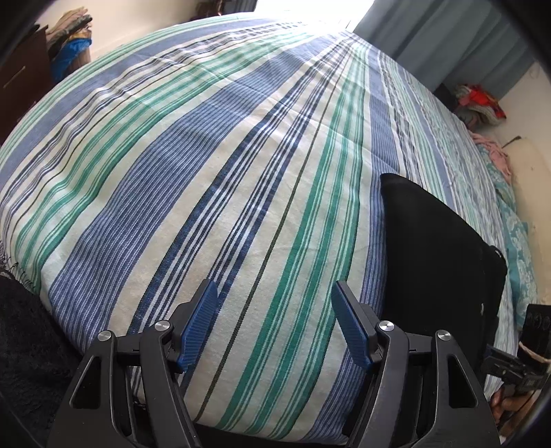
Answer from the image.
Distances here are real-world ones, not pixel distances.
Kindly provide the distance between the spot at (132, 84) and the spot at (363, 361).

32.5cm

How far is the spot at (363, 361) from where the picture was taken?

6.4cm

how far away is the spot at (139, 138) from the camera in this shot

15.2cm

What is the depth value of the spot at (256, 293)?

13.4cm

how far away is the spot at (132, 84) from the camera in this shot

17.3cm

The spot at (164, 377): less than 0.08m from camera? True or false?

true

